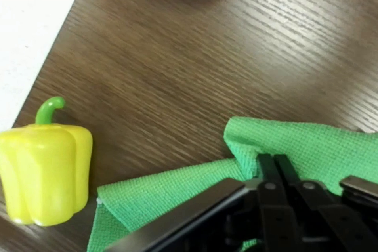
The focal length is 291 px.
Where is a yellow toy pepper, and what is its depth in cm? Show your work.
Position in the image: (45, 174)
Edges: (35, 116), (61, 223)
Span in the image = √((61 − 35)² + (223 − 116)²) = 110 px
Real span ≈ 6.5 cm
Distance from the camera = focal length × real span ÷ span in the image = 291 × 6.5 ÷ 110 = 17.2 cm
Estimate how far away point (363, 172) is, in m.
0.169
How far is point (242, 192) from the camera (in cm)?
11.7
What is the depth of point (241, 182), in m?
0.122
